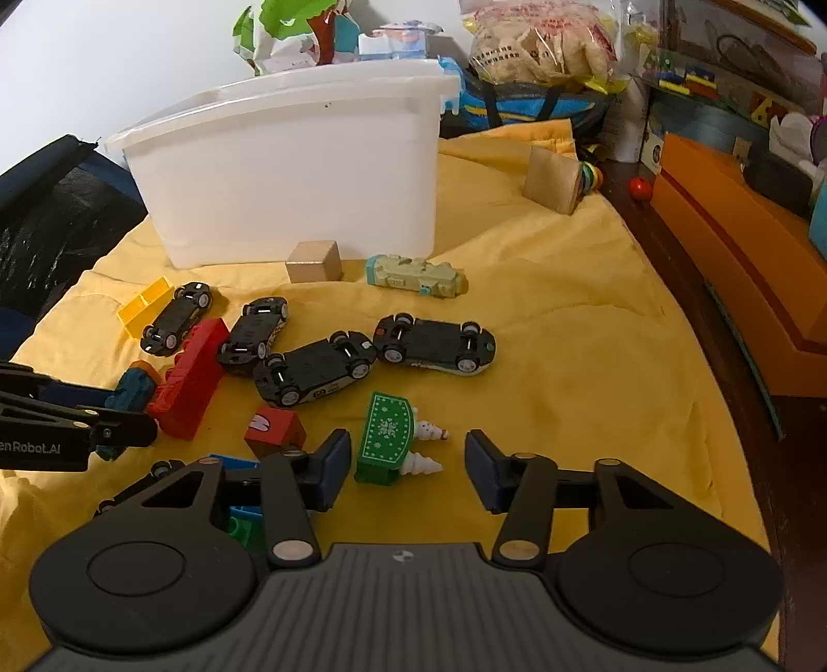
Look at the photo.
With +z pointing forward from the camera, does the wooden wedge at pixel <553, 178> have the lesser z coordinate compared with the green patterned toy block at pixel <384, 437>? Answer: no
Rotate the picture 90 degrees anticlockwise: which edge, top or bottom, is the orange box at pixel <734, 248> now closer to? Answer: top
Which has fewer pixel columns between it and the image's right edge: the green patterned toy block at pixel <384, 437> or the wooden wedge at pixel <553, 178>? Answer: the wooden wedge
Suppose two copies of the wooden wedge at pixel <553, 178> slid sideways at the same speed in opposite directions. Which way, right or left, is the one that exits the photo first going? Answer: right
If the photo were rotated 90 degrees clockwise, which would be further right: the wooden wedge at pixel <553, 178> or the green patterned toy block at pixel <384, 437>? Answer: the wooden wedge
